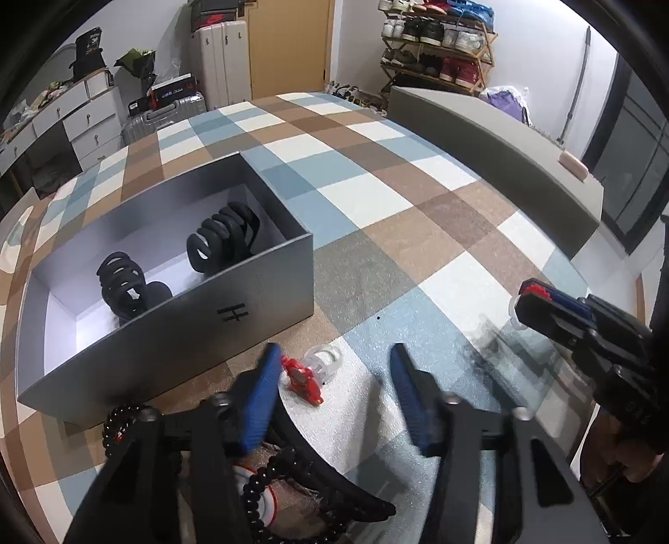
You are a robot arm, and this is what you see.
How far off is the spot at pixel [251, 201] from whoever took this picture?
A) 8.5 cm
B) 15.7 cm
B
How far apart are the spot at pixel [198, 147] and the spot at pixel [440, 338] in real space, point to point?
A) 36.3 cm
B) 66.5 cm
A
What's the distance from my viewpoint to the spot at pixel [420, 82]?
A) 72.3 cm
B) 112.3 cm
B
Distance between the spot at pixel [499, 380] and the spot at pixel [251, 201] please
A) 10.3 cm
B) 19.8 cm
B
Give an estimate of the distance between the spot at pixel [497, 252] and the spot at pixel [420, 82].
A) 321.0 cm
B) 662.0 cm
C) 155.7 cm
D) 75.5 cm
C
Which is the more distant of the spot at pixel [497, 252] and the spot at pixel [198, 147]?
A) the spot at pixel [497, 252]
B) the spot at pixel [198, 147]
B
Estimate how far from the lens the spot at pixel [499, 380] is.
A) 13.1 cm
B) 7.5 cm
A
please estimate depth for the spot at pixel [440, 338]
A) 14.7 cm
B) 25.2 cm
A
